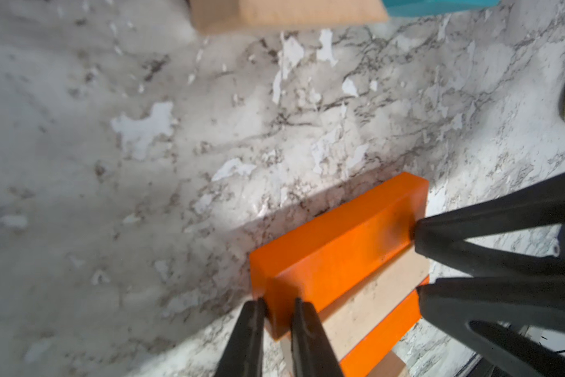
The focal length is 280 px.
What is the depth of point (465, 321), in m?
0.102
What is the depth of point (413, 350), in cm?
21.1
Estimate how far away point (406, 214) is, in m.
0.122
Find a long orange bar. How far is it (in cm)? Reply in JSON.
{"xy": [318, 259], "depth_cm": 9.7}
